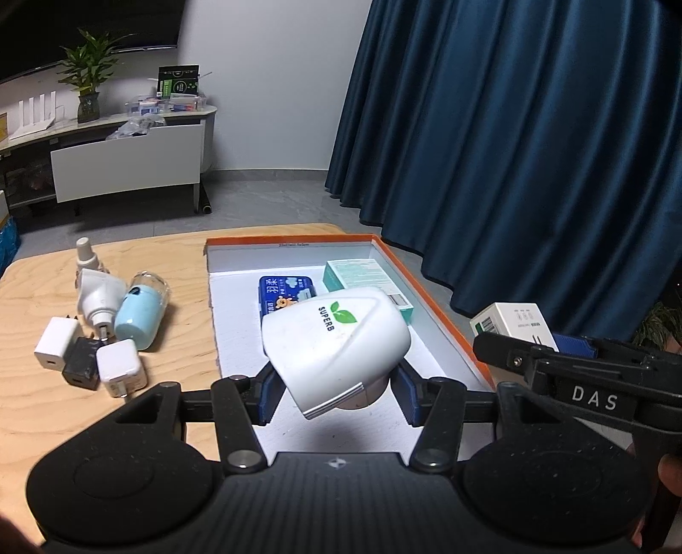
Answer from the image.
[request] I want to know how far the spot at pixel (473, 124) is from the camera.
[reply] 94.0cm.
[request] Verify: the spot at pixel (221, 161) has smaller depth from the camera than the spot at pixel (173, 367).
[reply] No.
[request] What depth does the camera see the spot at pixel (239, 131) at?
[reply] 144.8cm.
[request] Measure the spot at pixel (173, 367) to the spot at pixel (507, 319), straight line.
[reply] 27.6cm.
